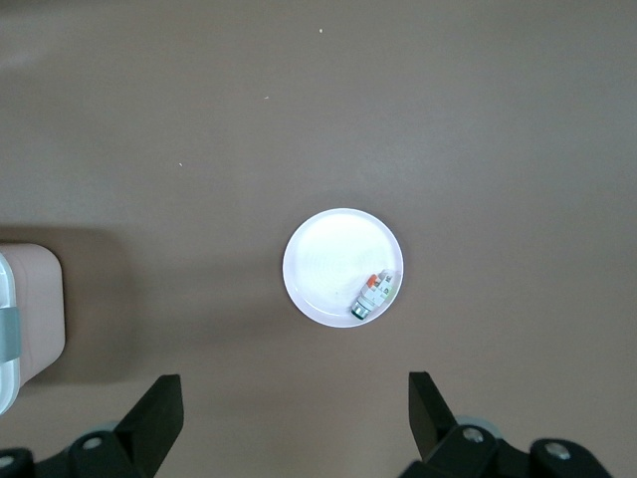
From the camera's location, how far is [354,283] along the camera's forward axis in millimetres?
606

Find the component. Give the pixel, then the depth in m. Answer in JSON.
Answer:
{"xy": [373, 293], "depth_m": 0.573}

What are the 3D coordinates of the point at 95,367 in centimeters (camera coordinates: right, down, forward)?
(-36.8, 20.8, 62.3)

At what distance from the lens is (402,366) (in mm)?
621

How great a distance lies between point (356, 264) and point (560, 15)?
19.00 inches

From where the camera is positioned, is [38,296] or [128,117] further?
[128,117]

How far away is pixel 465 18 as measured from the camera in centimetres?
57.2

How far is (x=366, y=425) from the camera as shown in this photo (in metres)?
0.629

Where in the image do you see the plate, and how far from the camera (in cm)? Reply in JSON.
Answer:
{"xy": [327, 254], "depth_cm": 60.3}

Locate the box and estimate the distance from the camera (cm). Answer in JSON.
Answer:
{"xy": [24, 319], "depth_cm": 50.2}

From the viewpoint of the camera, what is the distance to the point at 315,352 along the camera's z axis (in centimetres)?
61.9

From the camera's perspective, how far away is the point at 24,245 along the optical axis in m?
0.565

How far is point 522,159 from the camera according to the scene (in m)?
0.591

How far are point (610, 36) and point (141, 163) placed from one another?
73.6 cm

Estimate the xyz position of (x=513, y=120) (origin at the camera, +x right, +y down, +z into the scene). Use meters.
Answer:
(0.295, -0.183, 0.586)

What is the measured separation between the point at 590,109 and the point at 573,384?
43.9 centimetres

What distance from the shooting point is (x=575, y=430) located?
62.9cm

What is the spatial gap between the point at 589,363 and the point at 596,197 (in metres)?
0.268
